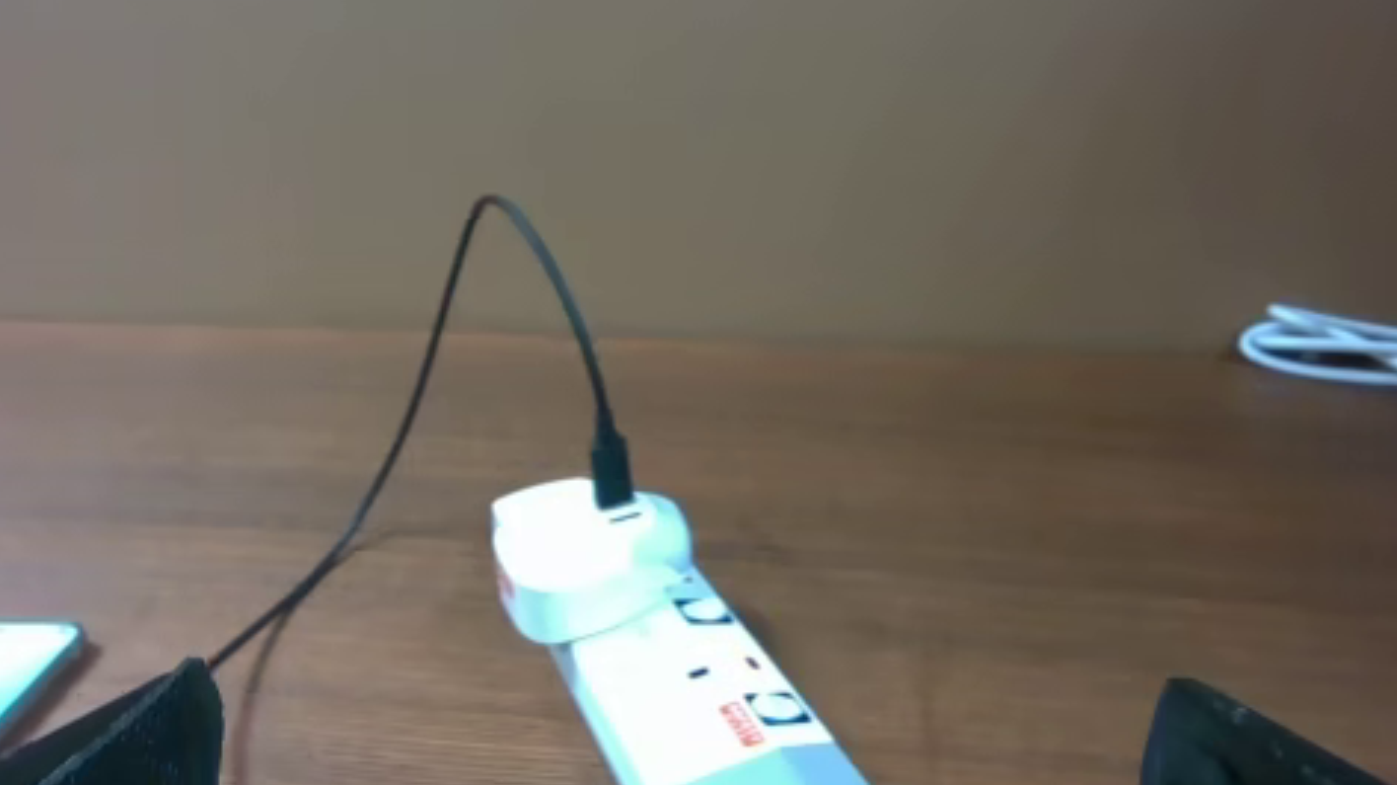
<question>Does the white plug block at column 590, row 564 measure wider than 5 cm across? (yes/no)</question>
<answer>Yes</answer>
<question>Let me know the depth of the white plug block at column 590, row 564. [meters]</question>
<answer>0.336 m</answer>
